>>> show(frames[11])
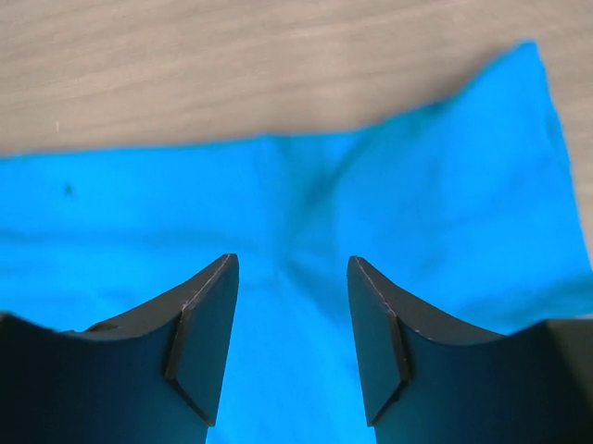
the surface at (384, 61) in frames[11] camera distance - 23.4 centimeters
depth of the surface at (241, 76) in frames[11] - 25.2 centimeters
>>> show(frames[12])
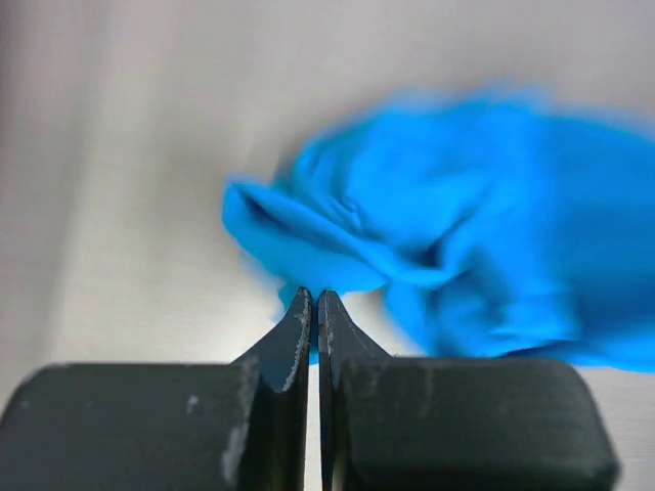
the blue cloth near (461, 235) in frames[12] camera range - 28.4 centimeters
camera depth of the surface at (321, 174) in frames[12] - 25.8 centimeters
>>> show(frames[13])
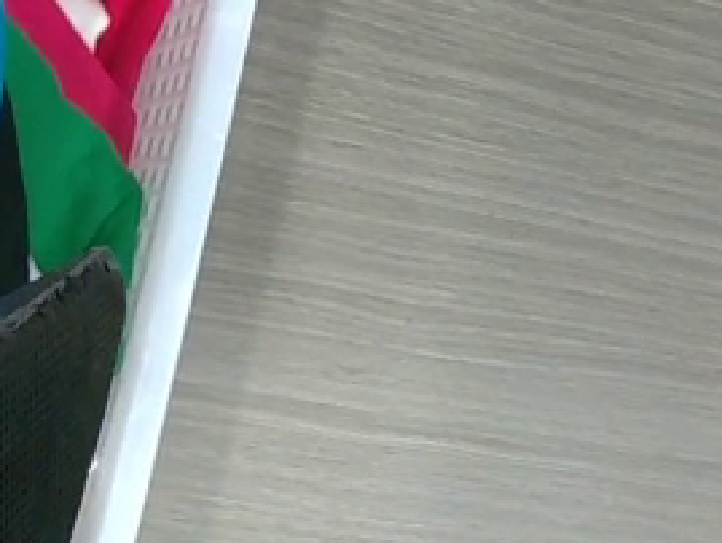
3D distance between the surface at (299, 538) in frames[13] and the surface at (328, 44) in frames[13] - 19.8 centimeters
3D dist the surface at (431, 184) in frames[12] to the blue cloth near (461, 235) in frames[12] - 4.3 centimeters
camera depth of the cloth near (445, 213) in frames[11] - 23.3 centimeters
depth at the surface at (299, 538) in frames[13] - 43.4 centimeters
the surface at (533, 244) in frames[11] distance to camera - 22.4 centimeters
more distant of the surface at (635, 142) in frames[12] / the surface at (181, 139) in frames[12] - The surface at (635, 142) in frames[12]
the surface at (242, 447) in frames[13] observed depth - 42.9 centimeters
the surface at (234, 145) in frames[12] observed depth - 26.1 centimeters
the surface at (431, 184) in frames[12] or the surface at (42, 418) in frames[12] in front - The surface at (42, 418) in frames[12]
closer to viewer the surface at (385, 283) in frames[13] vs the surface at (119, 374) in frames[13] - The surface at (119, 374) in frames[13]
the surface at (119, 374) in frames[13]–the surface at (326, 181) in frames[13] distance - 14.3 centimeters
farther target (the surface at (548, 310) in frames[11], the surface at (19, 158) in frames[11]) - The surface at (19, 158) in frames[11]
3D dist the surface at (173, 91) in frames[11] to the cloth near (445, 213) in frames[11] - 20.7 centimeters
